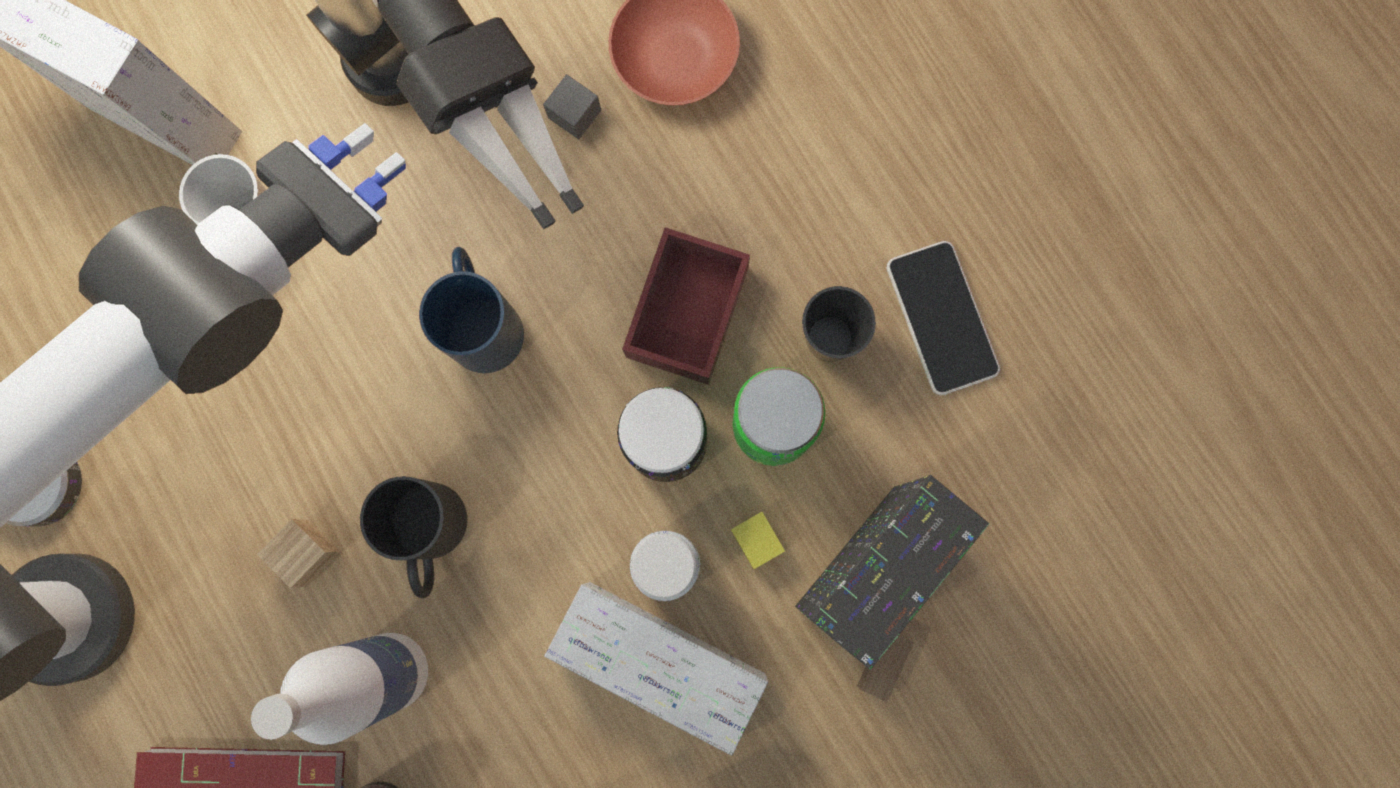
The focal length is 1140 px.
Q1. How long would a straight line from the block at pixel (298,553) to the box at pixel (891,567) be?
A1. The distance of the block at pixel (298,553) from the box at pixel (891,567) is about 56.5 centimeters.

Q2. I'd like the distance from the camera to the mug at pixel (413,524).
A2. The estimated depth of the mug at pixel (413,524) from the camera is 113.6 centimeters.

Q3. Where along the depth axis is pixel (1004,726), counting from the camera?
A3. The estimated depth of pixel (1004,726) from the camera is 110.7 centimeters.

